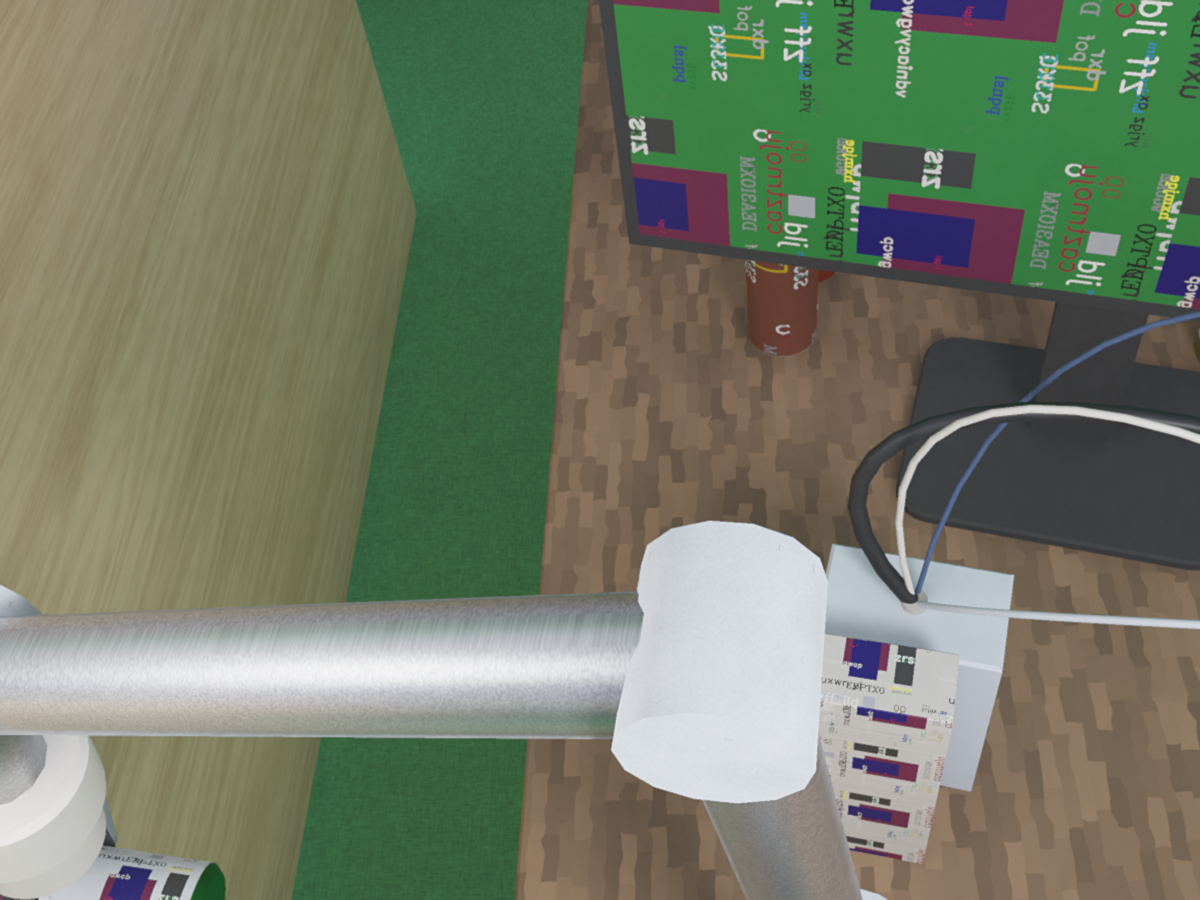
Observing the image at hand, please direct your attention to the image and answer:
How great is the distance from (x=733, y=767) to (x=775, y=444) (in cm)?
65.2

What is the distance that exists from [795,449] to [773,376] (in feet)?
0.236

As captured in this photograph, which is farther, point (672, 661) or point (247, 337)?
point (247, 337)

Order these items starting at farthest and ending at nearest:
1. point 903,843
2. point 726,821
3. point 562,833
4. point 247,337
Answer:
point 247,337 > point 562,833 > point 903,843 > point 726,821

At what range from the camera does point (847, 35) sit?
742mm

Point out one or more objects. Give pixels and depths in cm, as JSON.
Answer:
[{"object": "box", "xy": [886, 739], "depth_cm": 67.9}]

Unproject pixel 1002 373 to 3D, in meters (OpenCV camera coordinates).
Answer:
(0.297, -0.056, 0.998)

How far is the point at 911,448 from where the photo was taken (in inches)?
38.03

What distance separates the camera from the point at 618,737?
0.350 meters

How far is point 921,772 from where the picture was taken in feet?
2.294

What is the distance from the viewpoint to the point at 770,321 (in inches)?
39.79

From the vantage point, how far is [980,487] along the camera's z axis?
93.9 cm

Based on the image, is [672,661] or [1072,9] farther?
[1072,9]

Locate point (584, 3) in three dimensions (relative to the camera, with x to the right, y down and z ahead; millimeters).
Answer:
(-27, -788, 2390)

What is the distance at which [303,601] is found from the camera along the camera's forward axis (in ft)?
4.988

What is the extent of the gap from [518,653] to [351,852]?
3.916ft

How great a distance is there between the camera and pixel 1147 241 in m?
0.792

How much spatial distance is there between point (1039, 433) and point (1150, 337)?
13.6 centimetres
